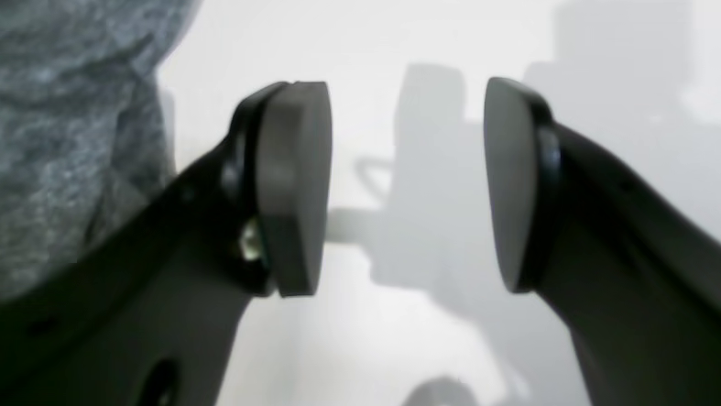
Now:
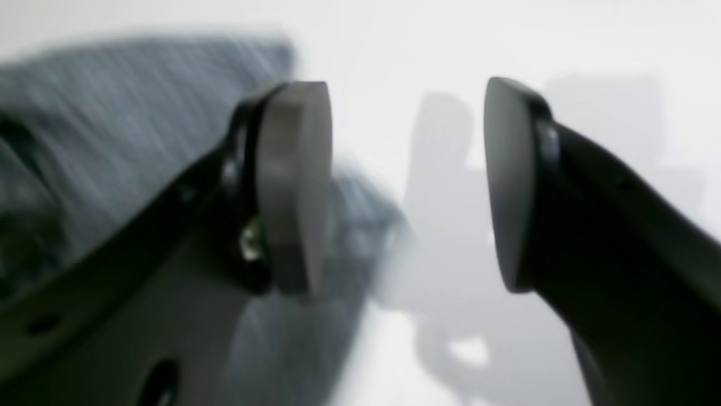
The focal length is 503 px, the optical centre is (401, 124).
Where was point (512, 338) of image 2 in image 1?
hidden
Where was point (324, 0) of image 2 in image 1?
out of view
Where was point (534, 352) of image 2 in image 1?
hidden
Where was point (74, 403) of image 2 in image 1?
on the gripper
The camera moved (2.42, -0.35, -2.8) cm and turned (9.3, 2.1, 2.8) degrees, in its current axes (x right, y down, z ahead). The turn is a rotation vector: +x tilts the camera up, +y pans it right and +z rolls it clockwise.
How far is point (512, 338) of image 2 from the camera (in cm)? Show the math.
Match in image 1: hidden, so can't triangulate
Depth ≈ 17.7 cm
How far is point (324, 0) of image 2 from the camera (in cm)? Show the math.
Match in image 1: out of view, so can't triangulate
Depth ≈ 22.2 cm
